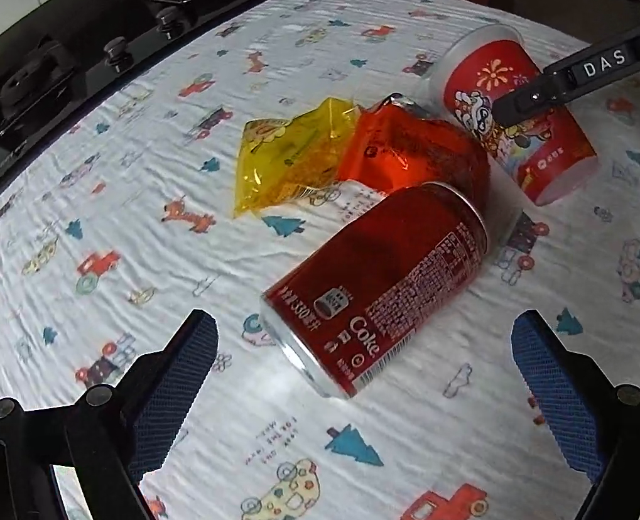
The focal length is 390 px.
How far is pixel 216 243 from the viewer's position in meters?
0.27

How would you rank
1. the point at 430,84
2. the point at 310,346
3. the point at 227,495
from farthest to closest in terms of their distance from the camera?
the point at 430,84 > the point at 227,495 > the point at 310,346

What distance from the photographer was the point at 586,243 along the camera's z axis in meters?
0.22

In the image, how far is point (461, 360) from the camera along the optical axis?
7.88 inches

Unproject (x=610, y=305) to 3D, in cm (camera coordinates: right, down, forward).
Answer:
(18.0, 3.6, 19.4)

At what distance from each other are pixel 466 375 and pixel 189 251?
0.20 meters

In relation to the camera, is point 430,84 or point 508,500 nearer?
point 508,500

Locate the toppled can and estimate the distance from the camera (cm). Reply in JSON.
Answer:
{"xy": [380, 285], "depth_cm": 16.4}

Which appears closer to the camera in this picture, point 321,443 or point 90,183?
point 321,443

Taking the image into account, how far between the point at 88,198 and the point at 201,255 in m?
0.16

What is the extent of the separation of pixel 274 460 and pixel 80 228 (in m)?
0.26

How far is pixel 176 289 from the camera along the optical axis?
25.4 centimetres

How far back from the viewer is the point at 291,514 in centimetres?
17.2

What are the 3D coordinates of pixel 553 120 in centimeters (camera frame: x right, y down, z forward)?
(14.5, -8.4, 19.8)

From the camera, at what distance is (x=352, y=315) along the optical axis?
15.9cm

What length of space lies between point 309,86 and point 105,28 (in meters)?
0.77

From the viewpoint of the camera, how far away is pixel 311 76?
359 mm

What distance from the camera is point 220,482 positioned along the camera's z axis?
0.18 metres
